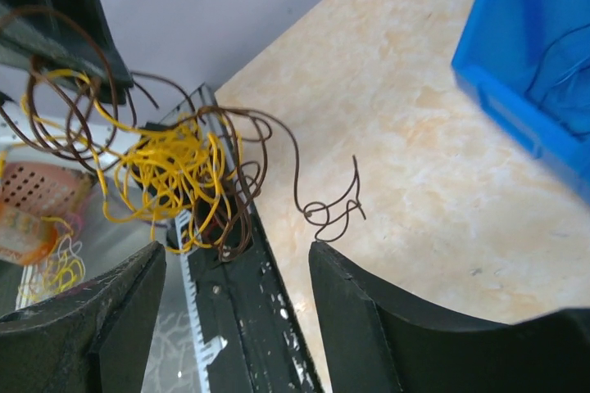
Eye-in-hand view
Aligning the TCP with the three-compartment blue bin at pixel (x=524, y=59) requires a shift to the right.
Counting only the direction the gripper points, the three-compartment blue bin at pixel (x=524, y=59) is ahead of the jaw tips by 229 mm.
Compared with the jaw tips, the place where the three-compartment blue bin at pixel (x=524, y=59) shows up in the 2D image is higher.
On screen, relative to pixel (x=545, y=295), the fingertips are higher.
